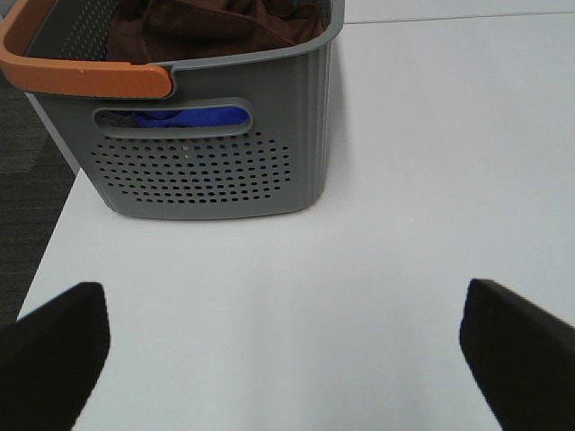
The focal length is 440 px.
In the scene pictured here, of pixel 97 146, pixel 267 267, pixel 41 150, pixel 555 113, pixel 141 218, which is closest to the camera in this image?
pixel 97 146

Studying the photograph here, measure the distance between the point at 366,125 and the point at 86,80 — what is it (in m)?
0.326

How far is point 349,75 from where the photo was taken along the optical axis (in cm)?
60.1

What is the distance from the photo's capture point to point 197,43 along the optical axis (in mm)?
481

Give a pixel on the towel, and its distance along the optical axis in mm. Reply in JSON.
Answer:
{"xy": [216, 22], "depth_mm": 461}

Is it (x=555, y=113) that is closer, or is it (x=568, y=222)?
(x=568, y=222)

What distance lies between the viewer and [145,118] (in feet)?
1.152

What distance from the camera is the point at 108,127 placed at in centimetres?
35.2

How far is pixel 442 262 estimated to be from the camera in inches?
15.88

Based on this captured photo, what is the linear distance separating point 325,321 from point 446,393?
0.104 metres

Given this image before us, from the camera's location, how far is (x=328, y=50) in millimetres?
320

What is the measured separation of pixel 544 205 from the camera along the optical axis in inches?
17.27

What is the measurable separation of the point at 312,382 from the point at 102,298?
262 millimetres

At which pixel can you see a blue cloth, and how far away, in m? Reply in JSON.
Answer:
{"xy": [176, 118], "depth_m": 0.349}

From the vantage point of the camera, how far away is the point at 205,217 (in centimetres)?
44.3

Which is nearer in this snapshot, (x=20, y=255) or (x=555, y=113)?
(x=555, y=113)

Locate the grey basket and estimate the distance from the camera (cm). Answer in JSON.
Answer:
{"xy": [211, 170], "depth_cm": 38.5}

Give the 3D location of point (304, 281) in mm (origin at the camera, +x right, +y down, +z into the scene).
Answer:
(17, 77, 400)

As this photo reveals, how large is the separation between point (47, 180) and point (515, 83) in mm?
1546

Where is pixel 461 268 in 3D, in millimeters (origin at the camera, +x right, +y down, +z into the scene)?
(157, 65, 398)
